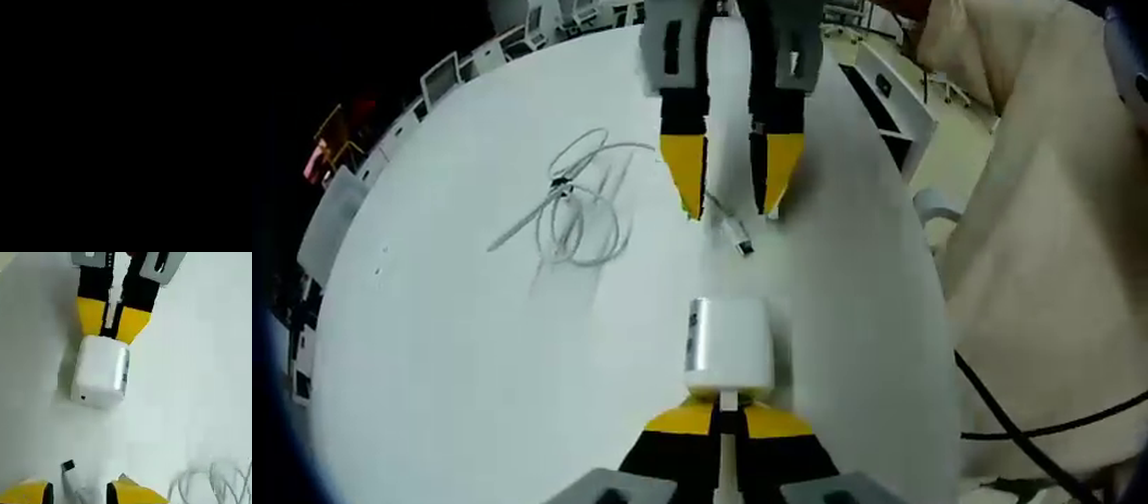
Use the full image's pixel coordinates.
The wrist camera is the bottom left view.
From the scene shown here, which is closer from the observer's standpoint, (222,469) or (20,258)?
(222,469)

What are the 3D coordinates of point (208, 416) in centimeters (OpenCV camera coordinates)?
(7.4, 3.3, 19.1)

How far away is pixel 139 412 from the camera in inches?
6.84

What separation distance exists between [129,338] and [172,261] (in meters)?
0.067

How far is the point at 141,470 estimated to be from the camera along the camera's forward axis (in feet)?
0.499

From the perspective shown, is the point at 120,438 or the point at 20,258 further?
the point at 20,258

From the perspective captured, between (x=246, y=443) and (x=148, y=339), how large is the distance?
138mm

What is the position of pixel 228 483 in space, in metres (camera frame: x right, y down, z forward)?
(0.090, 0.087, 0.164)

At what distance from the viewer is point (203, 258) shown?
0.369 metres

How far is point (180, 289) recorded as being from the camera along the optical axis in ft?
0.914

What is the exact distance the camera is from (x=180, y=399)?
0.627ft

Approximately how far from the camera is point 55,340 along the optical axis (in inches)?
7.22

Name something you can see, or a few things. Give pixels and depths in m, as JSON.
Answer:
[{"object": "Type-C plug", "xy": [68, 469], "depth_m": 0.138}]

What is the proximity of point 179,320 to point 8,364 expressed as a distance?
0.588 ft

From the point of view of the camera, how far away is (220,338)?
0.820ft

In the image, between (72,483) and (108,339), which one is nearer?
(72,483)

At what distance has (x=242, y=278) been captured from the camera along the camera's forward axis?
0.379 m

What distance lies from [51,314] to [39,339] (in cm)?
3.1
